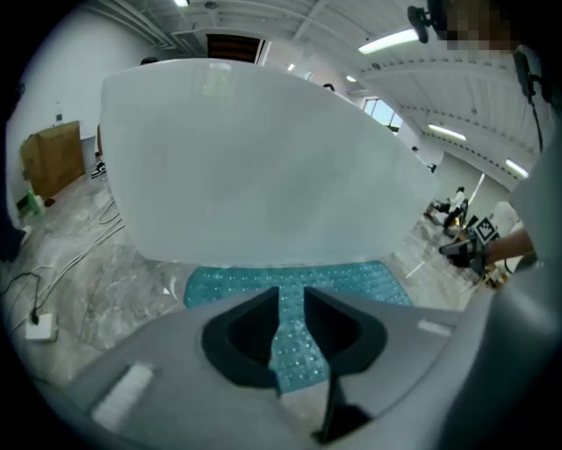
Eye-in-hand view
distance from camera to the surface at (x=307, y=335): 35.9 centimeters
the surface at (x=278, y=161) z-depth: 32.1 centimeters
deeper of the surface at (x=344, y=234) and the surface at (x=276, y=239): the surface at (x=344, y=234)
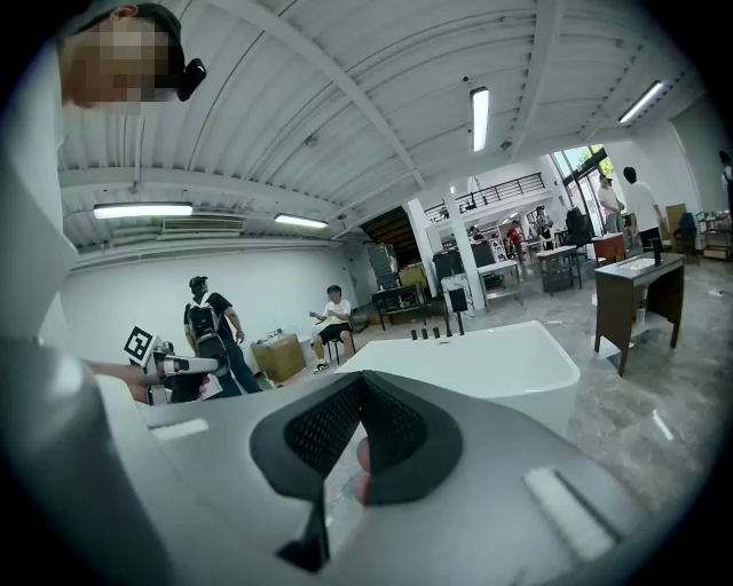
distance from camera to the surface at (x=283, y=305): 442.7 centimeters
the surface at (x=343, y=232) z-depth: 508.6 centimeters
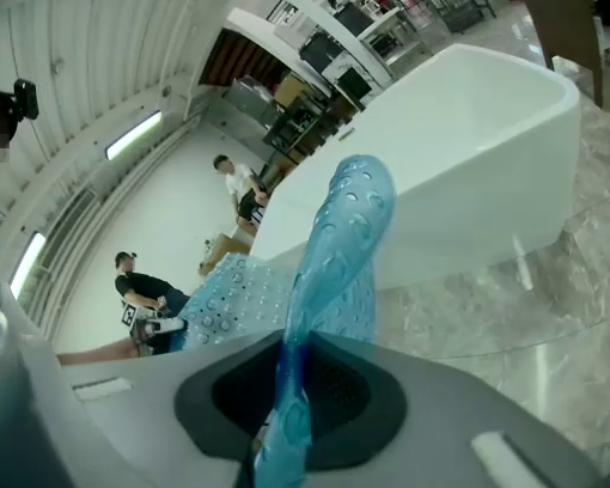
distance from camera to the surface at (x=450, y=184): 38.5 centimeters
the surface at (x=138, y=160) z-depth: 306.9 centimeters
